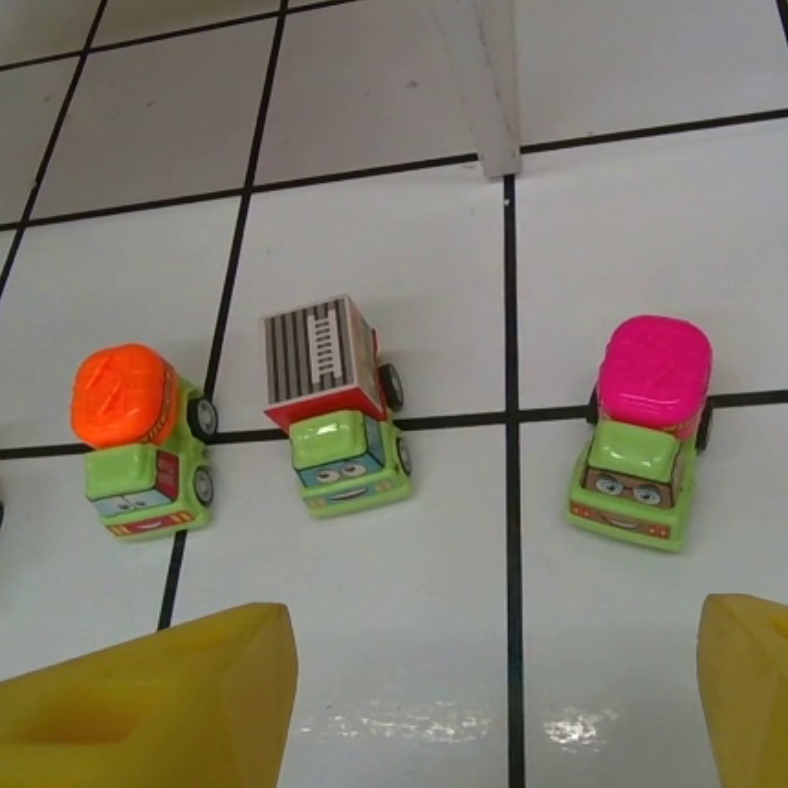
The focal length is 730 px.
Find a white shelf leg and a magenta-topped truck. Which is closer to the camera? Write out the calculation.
White shelf leg: pixel (470, 44), depth: about 19.7 cm
Magenta-topped truck: pixel (644, 429), depth: about 16.6 cm
Compare the depths: 16.6 < 19.7
Answer: magenta-topped truck
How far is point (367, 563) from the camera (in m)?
0.20
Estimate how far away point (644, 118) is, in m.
0.25
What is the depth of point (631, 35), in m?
0.27
